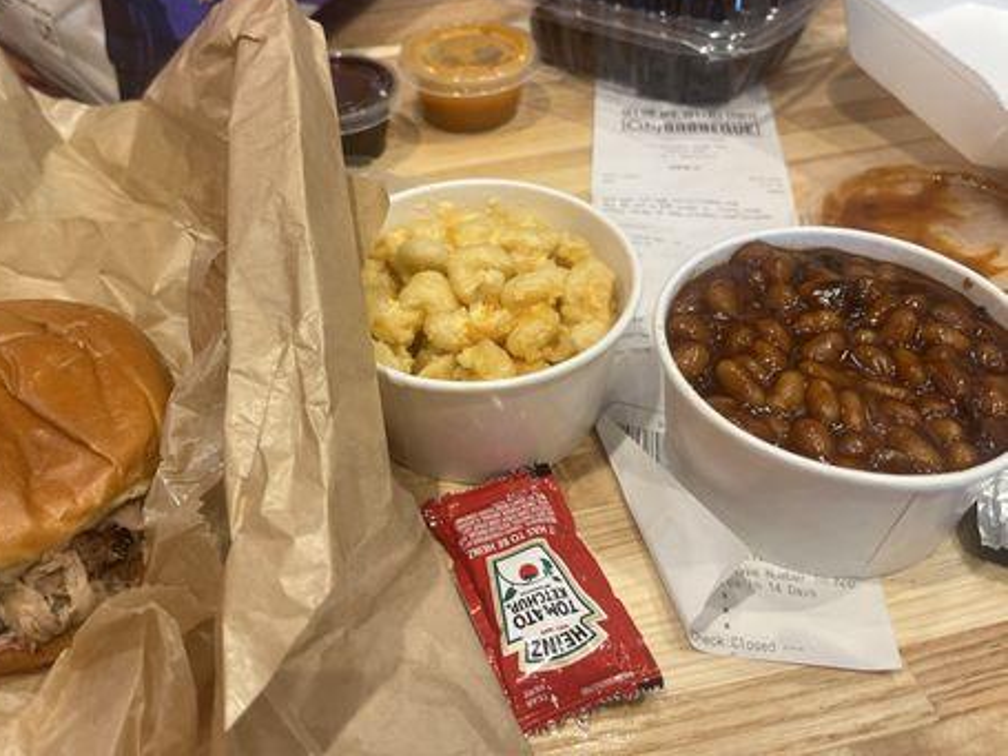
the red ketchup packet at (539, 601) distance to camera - 49.8 centimeters
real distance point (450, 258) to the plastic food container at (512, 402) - 6.0 centimeters
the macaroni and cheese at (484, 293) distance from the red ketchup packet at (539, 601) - 10.6 centimeters
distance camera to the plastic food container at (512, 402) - 51.8 centimeters
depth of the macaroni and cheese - 54.1 centimeters
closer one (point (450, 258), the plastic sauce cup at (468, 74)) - Point (450, 258)
